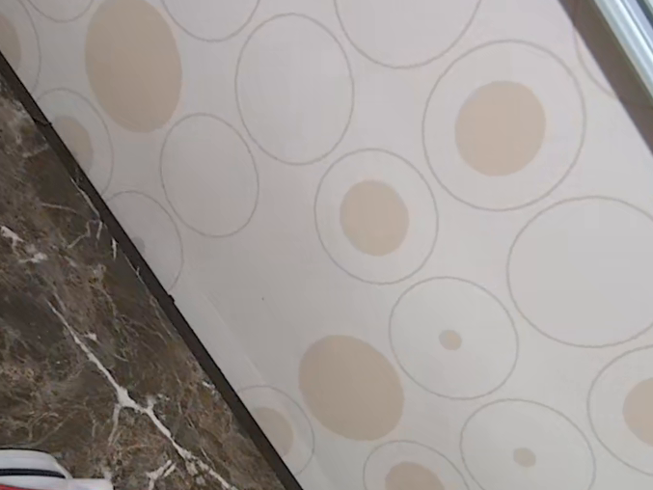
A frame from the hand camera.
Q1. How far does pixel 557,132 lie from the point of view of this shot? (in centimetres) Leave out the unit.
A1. 46.6

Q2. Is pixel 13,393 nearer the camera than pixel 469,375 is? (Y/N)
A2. Y

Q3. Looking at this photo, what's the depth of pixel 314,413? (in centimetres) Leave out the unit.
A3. 62.8

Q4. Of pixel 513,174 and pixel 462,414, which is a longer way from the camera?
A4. pixel 462,414

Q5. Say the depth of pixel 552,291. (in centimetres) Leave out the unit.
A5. 49.9

